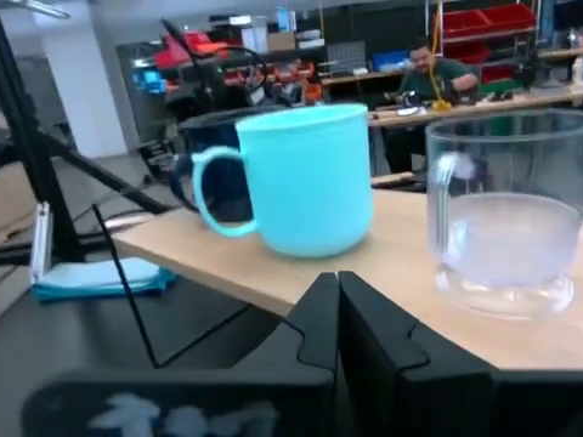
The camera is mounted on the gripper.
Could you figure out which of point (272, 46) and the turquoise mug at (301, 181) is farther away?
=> Point (272, 46).
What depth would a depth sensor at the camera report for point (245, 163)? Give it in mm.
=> 247 millimetres.
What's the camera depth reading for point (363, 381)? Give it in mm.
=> 77 millimetres.
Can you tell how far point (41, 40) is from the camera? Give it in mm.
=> 4476 millimetres.
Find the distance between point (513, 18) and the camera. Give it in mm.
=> 3335 millimetres.
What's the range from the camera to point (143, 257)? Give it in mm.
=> 324 millimetres.
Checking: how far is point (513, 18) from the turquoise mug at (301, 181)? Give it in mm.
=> 4018 millimetres.
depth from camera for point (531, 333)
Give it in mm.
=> 164 millimetres.
